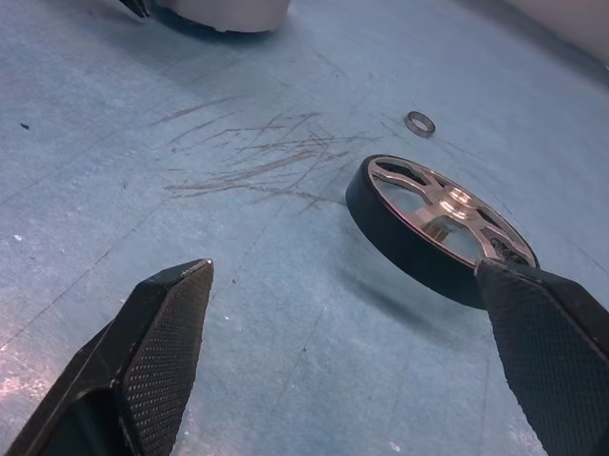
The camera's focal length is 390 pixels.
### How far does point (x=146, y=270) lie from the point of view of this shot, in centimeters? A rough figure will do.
13

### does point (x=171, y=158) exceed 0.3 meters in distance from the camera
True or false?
false

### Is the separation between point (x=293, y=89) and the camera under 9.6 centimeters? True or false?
false

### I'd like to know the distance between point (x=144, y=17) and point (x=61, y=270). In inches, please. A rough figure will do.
6

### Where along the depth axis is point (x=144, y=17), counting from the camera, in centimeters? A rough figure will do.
21

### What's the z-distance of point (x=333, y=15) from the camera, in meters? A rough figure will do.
0.30

